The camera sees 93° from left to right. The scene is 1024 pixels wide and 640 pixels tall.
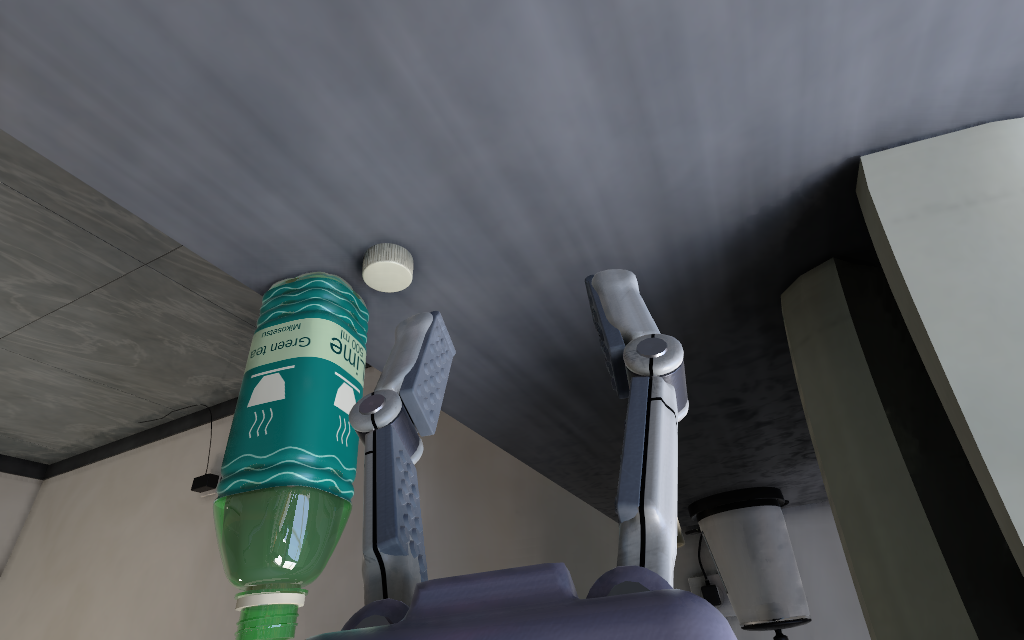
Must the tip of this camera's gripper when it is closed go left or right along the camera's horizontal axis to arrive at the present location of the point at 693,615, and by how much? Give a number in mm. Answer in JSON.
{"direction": "right", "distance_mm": 17}

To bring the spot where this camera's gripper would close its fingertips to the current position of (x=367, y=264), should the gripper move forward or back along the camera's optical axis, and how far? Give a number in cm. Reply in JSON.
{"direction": "forward", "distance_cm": 16.7}

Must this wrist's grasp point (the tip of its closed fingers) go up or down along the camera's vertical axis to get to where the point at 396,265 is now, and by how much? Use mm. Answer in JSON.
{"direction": "up", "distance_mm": 40}

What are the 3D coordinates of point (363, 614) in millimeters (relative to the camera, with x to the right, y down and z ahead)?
(-21, 41, 68)

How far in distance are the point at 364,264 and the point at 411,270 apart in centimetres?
2.9

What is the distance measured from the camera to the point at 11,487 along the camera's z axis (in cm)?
241.9

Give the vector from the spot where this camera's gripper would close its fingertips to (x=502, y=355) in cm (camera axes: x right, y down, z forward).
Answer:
(-1.0, 2.5, 29.9)

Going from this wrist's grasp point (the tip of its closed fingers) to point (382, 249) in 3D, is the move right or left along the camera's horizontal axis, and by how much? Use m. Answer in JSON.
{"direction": "left", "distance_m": 0.081}

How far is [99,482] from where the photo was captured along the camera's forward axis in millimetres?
2319

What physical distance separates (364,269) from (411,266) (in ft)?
0.094

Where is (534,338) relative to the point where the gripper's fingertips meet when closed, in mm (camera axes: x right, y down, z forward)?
(18, 9, 281)

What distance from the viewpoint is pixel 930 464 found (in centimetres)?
28.8

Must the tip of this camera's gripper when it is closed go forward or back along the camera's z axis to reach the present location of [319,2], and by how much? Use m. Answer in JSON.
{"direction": "forward", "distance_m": 0.062}

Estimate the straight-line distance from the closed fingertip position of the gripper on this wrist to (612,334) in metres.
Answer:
0.030

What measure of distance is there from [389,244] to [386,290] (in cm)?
3.2

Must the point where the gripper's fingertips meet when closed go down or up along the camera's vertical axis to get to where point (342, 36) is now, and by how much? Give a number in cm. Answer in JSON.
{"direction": "up", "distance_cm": 12.4}

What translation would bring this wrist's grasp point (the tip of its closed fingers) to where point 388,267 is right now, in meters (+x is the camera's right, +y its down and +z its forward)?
(-0.077, -0.038, 0.169)

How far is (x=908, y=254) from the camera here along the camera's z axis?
242 millimetres

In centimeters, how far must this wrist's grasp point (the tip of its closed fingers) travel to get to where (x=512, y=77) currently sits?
15.1

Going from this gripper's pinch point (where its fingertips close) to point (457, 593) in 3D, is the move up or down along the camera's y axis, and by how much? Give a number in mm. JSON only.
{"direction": "down", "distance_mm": 28}
